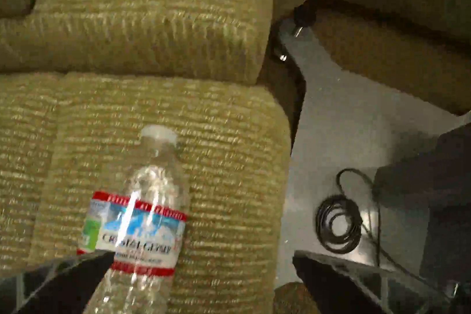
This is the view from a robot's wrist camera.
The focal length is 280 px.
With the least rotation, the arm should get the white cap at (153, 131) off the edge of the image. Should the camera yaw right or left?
right

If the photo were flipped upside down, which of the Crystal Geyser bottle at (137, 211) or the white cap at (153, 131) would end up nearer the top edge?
the Crystal Geyser bottle

